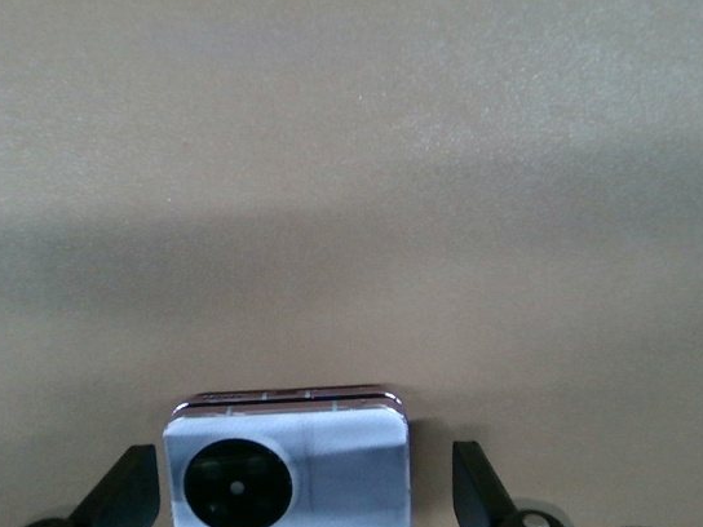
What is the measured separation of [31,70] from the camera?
14.0cm

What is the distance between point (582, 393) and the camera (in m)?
0.160

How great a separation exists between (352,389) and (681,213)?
11.3 centimetres

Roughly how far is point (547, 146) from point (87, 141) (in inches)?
5.28

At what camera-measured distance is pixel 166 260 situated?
15.0 cm

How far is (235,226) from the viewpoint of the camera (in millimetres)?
149

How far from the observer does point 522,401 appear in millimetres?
160

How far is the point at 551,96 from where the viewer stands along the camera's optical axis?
14.5 centimetres

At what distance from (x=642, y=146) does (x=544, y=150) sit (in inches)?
1.14

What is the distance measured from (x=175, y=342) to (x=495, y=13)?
0.135 m

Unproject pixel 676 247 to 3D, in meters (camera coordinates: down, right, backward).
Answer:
(-0.005, 0.098, -0.153)

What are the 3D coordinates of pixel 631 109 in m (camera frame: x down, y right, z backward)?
(-0.045, 0.081, -0.146)

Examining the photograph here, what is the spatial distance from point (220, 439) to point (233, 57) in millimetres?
109

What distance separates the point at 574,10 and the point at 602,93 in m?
0.024

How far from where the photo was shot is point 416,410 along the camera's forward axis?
0.523 feet

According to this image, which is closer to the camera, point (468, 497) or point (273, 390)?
point (468, 497)

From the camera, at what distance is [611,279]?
0.504 feet

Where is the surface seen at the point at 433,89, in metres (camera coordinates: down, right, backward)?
(-0.050, 0.023, -0.144)

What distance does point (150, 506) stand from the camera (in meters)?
0.141

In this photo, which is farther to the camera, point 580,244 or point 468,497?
point 580,244
